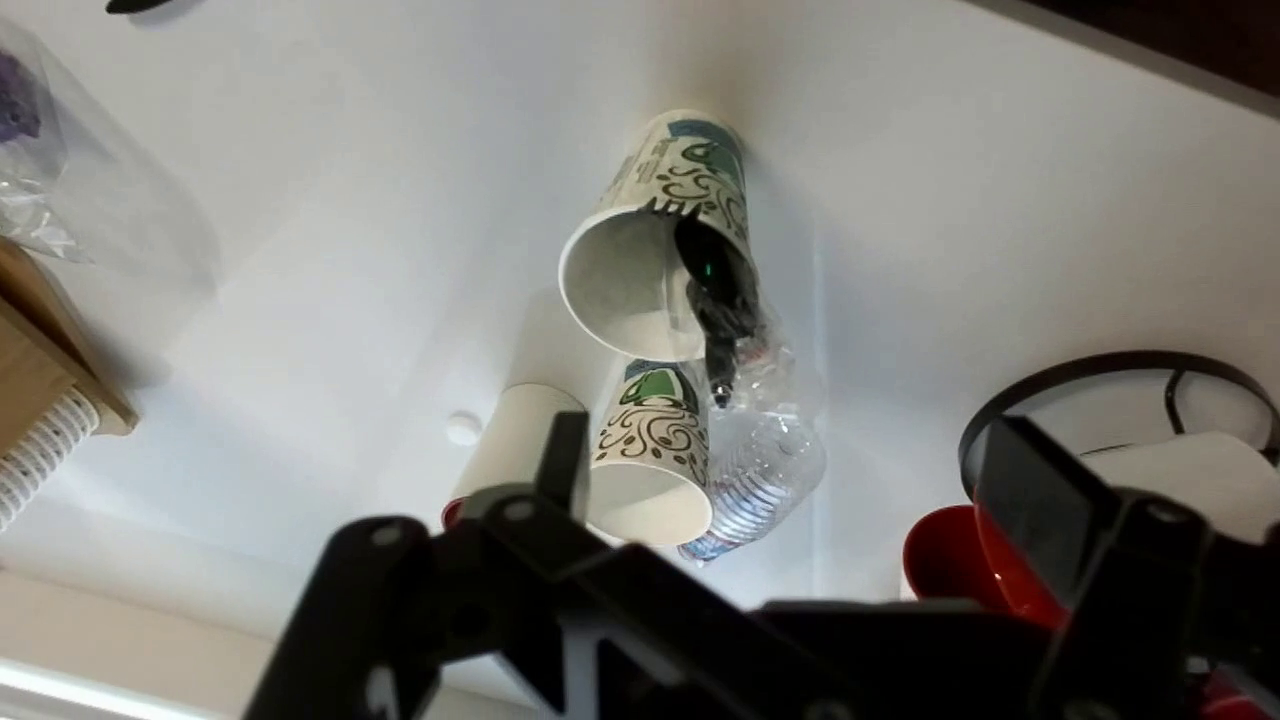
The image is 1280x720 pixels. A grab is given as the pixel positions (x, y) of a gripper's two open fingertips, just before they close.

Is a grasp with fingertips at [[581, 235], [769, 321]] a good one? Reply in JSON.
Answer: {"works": false, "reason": "finger_hits_object"}

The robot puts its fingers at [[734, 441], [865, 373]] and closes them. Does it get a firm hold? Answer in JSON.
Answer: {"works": false, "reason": "misses"}

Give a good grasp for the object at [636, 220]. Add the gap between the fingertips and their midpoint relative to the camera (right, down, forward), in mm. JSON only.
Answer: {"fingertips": [[659, 373], [801, 301]], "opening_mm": 73, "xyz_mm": [33, -9, 302]}

